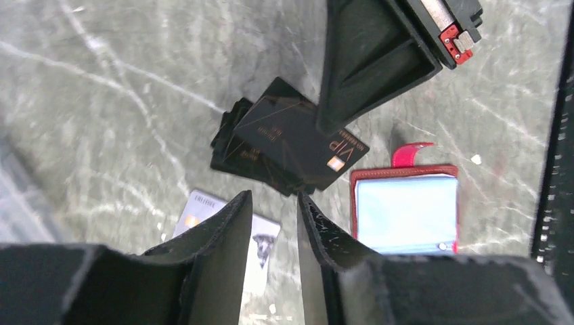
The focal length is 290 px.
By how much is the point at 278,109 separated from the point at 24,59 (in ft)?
0.74

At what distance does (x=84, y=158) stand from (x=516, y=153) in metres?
0.41

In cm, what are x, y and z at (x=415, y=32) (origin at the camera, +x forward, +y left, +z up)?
(14.4, -6.4, 6.5)

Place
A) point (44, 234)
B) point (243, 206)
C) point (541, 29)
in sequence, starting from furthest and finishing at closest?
point (541, 29) → point (44, 234) → point (243, 206)

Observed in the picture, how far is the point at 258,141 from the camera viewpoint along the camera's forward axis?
212mm

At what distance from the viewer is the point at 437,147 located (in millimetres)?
280

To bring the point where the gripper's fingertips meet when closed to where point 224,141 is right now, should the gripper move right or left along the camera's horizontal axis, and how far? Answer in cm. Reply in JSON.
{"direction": "left", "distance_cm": 4.9}

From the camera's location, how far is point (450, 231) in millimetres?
277

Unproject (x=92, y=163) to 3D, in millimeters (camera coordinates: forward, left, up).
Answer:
(253, 169, 1)

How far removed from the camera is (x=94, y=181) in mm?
254

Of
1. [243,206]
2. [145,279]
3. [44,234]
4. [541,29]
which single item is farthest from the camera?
[541,29]

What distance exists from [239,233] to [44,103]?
24.7cm

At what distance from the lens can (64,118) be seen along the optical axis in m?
0.25

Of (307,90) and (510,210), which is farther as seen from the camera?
(510,210)

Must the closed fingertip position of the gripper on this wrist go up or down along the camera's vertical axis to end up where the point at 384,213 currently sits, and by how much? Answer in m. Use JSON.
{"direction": "down", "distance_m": 0.028}

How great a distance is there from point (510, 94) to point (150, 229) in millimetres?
365

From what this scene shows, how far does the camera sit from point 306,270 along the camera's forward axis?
0.08 m

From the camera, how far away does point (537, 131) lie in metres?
0.29

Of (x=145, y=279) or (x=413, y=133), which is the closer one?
(x=145, y=279)

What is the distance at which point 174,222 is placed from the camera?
0.862 feet

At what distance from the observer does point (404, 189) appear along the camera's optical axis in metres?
0.27

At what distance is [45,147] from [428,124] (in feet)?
1.13

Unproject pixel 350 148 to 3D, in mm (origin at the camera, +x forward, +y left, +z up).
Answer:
(211, -47, 11)

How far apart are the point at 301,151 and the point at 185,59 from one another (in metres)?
0.14

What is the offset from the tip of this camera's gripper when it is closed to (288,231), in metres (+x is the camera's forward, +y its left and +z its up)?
(0.123, -0.008, -0.045)

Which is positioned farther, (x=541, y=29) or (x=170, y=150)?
(x=541, y=29)

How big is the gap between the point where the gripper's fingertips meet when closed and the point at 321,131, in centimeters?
7.0
